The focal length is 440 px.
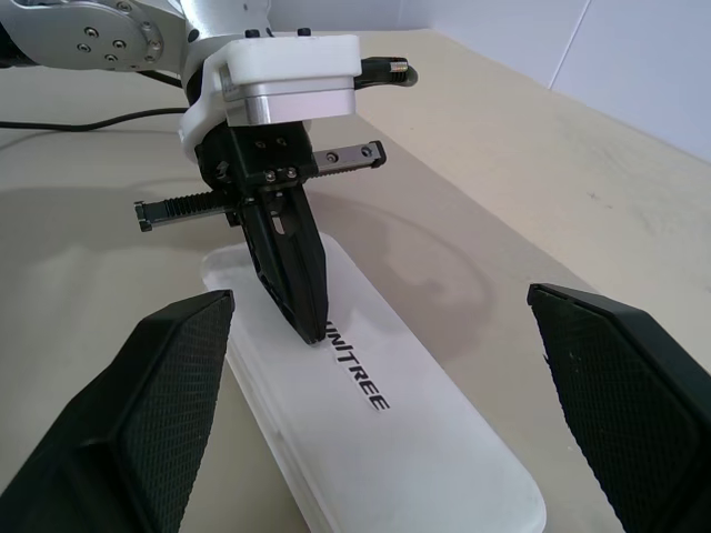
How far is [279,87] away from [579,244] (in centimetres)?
30.9

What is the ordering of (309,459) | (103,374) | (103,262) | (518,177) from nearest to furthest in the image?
(103,374) < (309,459) < (103,262) < (518,177)

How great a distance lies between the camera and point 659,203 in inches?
17.19

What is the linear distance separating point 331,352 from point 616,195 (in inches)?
14.73

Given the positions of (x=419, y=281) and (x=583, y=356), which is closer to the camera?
(x=583, y=356)

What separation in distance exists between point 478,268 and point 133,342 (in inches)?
10.73

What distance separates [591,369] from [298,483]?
134 millimetres

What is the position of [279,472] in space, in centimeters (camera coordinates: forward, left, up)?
(17.7, 2.8, -8.4)

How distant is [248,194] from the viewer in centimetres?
20.1

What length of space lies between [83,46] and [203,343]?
0.233 meters

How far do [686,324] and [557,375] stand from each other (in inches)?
11.18

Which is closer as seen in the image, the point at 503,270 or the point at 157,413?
the point at 157,413

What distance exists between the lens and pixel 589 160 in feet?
1.624

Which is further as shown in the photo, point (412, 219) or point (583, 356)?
point (412, 219)

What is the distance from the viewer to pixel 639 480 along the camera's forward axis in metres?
0.066

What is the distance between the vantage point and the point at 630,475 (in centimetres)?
6.7

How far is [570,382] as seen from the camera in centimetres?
8.6

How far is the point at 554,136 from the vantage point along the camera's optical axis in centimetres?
53.3

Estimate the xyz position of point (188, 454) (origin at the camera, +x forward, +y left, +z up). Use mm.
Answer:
(75, 28, -33)

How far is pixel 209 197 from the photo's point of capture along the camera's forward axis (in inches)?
8.89

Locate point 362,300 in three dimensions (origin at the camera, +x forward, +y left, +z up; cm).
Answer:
(24.8, -0.8, -1.9)

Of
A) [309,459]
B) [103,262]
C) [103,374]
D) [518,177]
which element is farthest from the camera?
[518,177]

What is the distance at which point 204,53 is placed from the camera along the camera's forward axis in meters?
0.226
